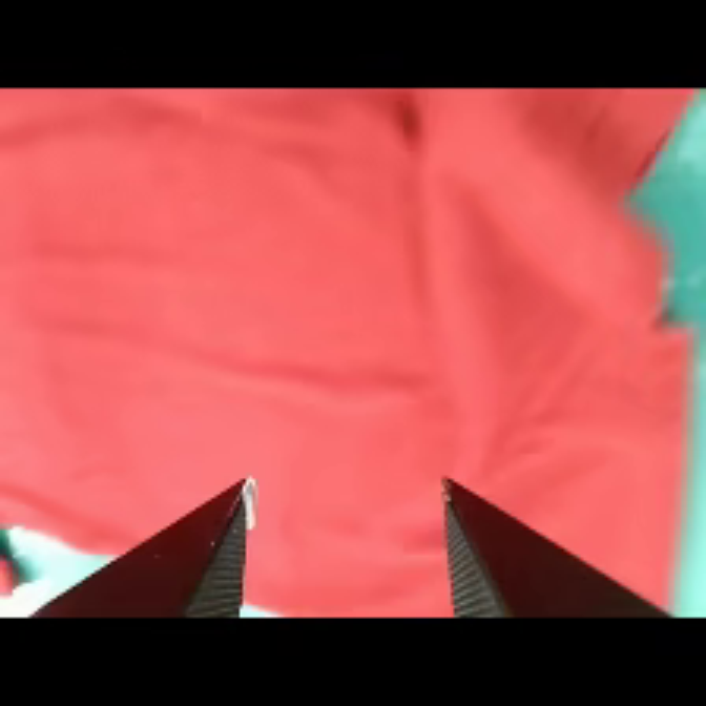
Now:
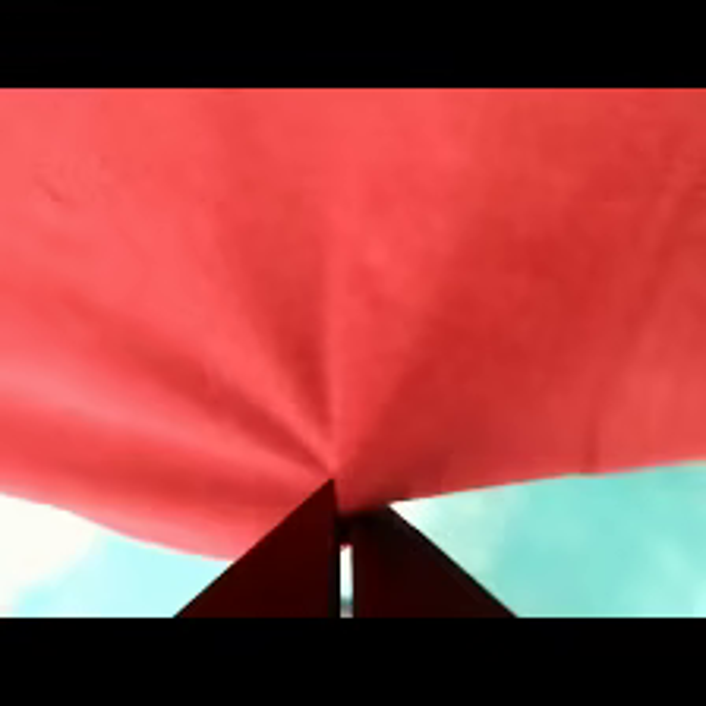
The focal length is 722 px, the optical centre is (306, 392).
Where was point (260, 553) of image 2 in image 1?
on the gripper
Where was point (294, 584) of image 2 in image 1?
on the gripper
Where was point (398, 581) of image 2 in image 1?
on the gripper
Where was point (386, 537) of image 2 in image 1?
on the gripper
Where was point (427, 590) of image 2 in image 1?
on the gripper
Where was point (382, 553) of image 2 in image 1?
on the gripper
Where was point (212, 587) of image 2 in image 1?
on the gripper
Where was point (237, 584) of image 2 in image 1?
on the gripper
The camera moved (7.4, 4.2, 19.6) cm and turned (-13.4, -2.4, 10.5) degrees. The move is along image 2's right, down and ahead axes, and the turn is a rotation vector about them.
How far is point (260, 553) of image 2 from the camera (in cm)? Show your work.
Same point in image 1: it moves with the camera, so can't triangulate
Estimated depth ≈ 12.5 cm
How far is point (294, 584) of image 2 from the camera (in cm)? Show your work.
Same point in image 1: it moves with the camera, so can't triangulate
Estimated depth ≈ 11.4 cm
